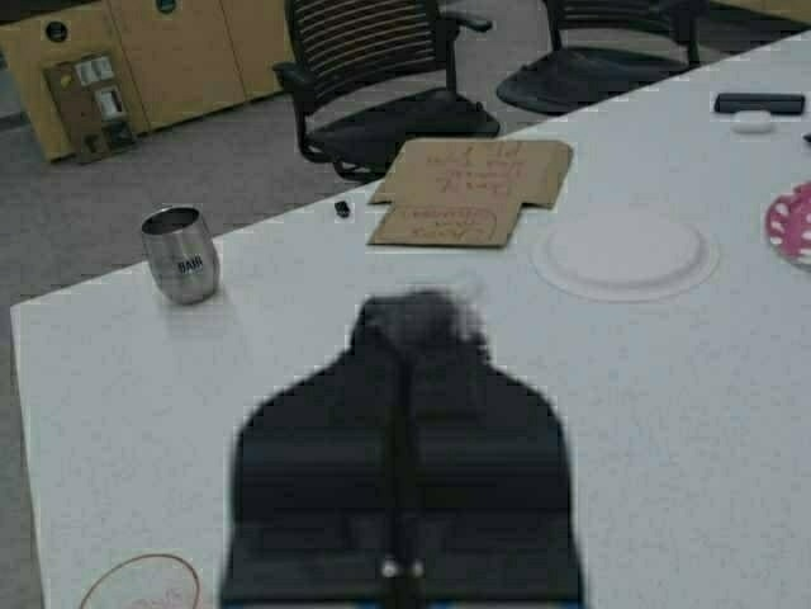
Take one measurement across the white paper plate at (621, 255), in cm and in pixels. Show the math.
Real span ≈ 21.1 cm
Endpoints: (532, 255), (719, 255)
Span in pixels = 719 - 532 = 187 px
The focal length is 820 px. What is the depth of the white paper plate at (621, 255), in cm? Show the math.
Depth = focal length · real span / span in pixels = 820 · 21.1 / 187 = 92.5 cm
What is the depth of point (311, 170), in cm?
323.3
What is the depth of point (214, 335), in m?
0.928
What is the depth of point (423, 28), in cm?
207.5
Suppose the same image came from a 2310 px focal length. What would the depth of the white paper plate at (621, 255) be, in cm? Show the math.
Depth = focal length · real span / span in pixels = 2310 · 21.1 / 187 = 260.6 cm
